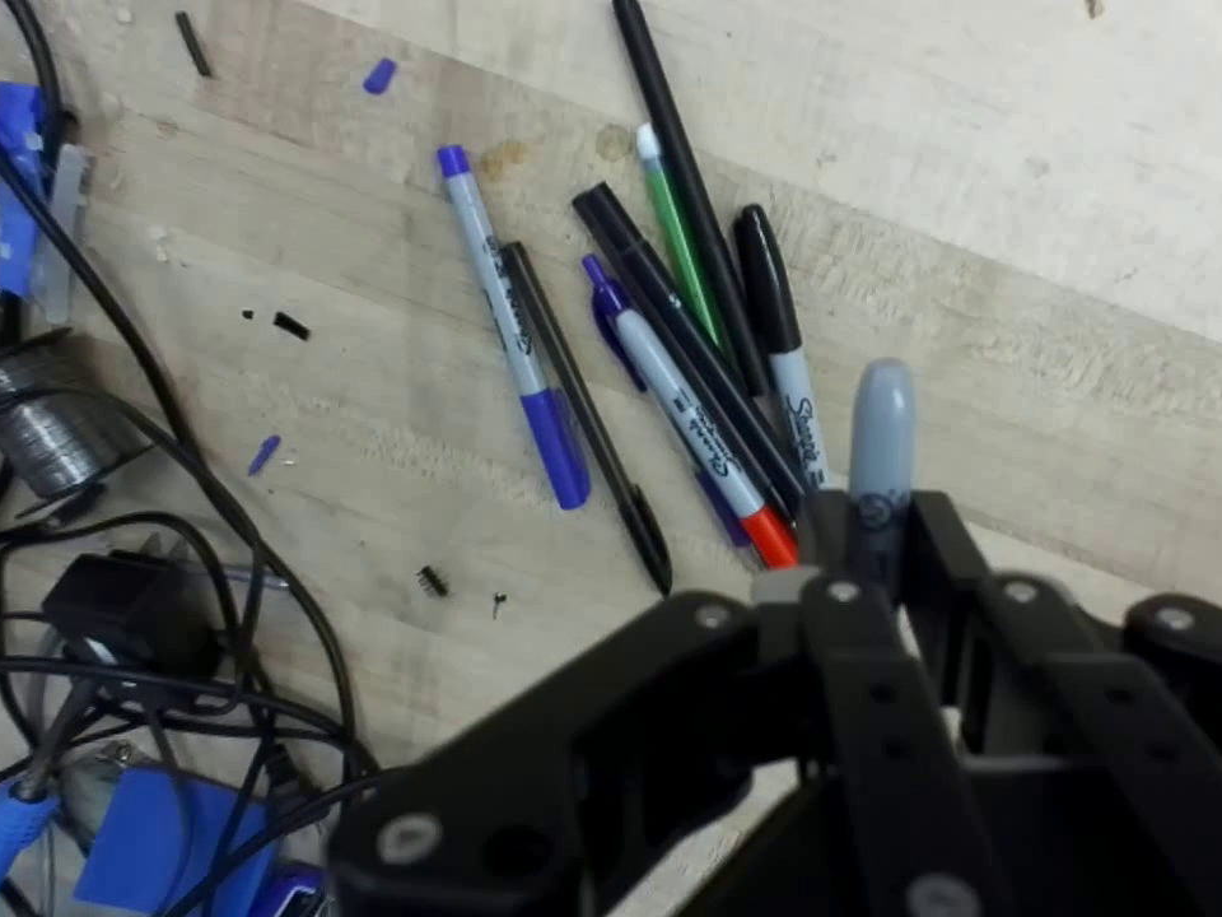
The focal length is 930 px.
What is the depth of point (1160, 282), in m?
0.306
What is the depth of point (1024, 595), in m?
0.126
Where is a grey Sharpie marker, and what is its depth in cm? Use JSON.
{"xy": [754, 231], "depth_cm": 30.8}
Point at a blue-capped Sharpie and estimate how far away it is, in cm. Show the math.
Pixel: (539, 399)
Endpoints: (450, 147), (580, 506)
Size in pixels = √((580 − 450)² + (506 − 147)²) = 382 px
Real size ≈ 13.5 cm
Depth = focal length × real size ÷ size in pixels = 930 × 13.5 ÷ 382 = 32.9 cm
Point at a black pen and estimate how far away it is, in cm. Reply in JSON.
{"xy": [647, 536], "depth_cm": 36.1}
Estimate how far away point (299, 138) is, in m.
0.326
